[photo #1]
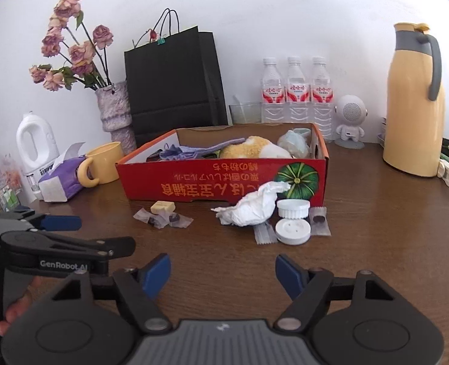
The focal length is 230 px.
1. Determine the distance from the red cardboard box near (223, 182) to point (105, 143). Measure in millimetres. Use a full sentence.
From the red cardboard box near (223, 182) to point (105, 143) it is 719 mm.
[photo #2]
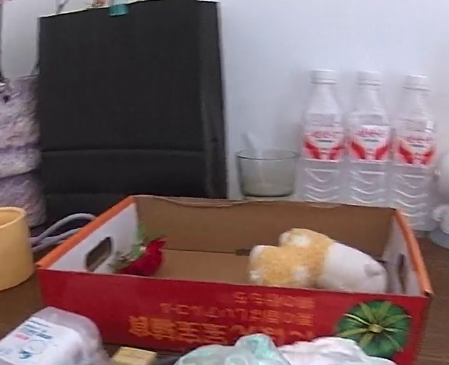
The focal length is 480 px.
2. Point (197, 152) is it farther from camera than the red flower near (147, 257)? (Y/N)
Y
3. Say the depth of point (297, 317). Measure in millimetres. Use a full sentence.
Judging by eye, point (297, 317) is 347 mm from the camera.
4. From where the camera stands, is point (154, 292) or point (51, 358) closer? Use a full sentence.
Looking at point (154, 292) and point (51, 358), the camera sits closer to point (51, 358).
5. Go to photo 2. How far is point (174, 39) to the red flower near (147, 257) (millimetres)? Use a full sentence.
The real-world distance between point (174, 39) and the red flower near (147, 257) is approximately 274 mm.
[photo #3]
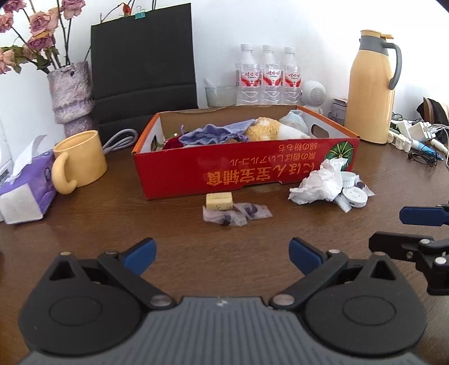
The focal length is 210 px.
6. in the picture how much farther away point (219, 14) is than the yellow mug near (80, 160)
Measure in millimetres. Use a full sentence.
Along the optical axis, point (219, 14) lies beyond the yellow mug near (80, 160) by 134 mm.
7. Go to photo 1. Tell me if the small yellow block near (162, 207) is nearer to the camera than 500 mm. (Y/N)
Y
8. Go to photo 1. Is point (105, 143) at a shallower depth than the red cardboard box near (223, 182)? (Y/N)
N
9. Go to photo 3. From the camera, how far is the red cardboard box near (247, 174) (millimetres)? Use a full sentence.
The z-distance from the camera to the red cardboard box near (247, 174) is 275 mm.
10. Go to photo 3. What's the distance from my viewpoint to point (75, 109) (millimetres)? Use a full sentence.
The camera sees point (75, 109) at a depth of 403 mm.
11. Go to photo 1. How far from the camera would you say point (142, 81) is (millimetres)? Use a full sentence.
Seen from the camera, point (142, 81) lies at a depth of 556 mm.
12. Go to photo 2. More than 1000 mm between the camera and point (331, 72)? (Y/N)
N
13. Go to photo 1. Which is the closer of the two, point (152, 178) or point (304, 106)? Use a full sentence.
When point (152, 178) and point (304, 106) are compared by distance to the camera, the closer is point (152, 178).
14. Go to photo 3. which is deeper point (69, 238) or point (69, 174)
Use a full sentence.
Of point (69, 238) and point (69, 174), the one farther from the camera is point (69, 174).
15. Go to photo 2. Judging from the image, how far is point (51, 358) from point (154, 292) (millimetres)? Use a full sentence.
Taking depth into account, point (51, 358) and point (154, 292) are 98 mm apart.
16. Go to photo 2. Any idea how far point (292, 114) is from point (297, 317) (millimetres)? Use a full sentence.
distance from point (292, 114) to point (297, 317) is roughly 396 mm
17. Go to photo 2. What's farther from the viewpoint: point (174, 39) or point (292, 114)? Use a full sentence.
Of the pair point (174, 39) and point (292, 114), the one farther out is point (292, 114).
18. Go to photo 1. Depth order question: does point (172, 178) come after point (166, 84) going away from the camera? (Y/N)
N
